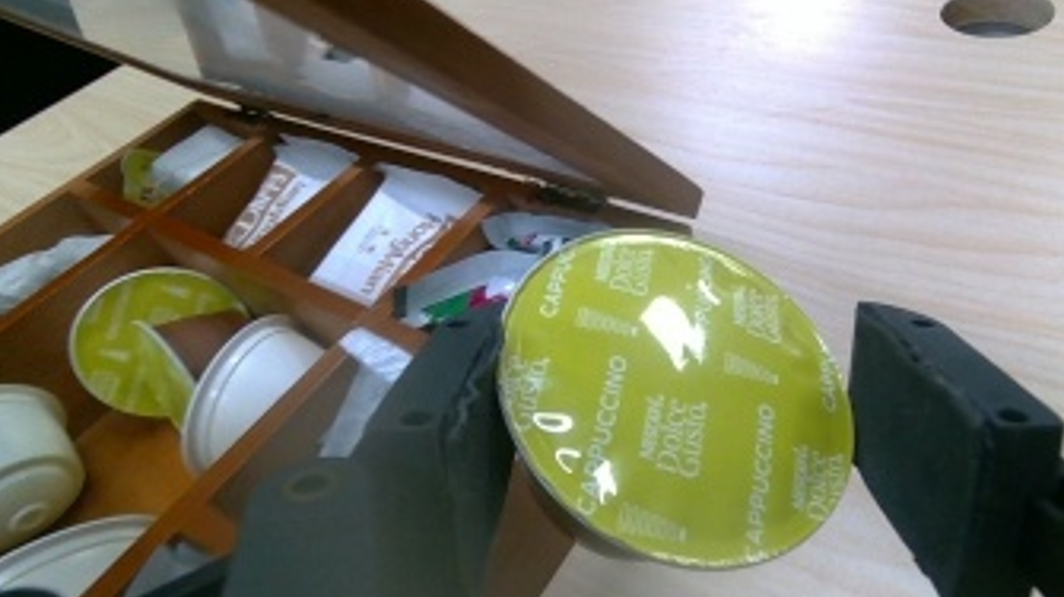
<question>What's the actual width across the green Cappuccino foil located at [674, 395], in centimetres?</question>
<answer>Edge to edge, the green Cappuccino foil located at [674, 395] spans 4.5 cm.</answer>
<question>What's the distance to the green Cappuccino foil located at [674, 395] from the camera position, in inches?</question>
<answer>The green Cappuccino foil located at [674, 395] has a depth from the camera of 3.3 in.</answer>
